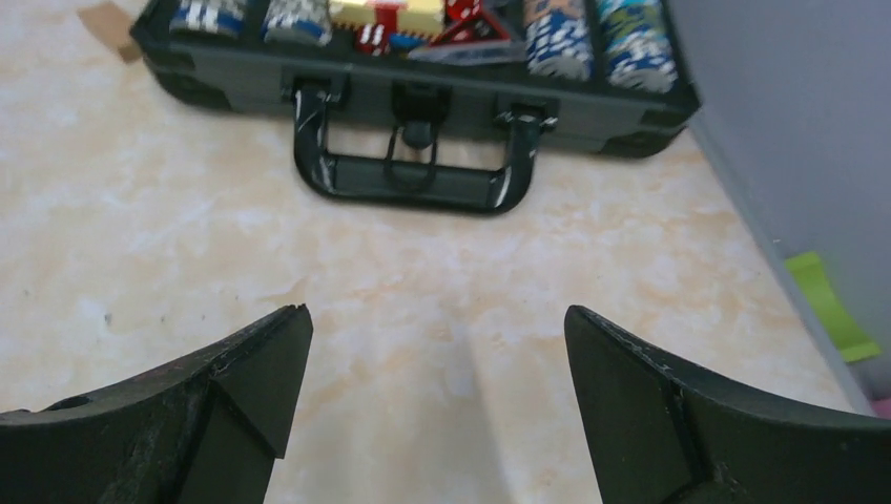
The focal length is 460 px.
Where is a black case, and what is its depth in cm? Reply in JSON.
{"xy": [316, 84], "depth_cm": 25.3}
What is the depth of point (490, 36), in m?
0.27
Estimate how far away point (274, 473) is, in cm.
19.8
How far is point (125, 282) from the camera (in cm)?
23.3
